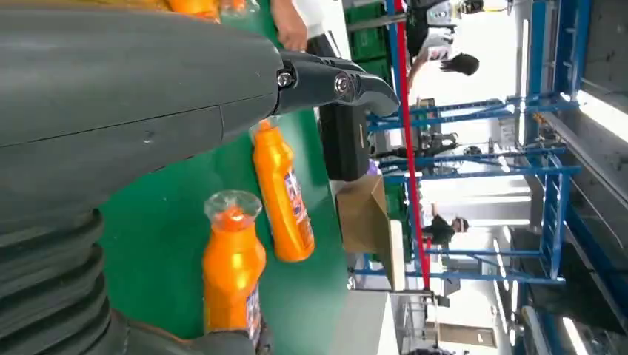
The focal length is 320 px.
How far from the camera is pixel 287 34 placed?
0.721m

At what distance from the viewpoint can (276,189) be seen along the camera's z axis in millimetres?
583

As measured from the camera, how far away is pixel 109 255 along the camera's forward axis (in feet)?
1.099

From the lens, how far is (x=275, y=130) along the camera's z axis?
58.6cm

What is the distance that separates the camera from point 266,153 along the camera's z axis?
57.3 cm

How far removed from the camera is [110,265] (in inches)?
13.17
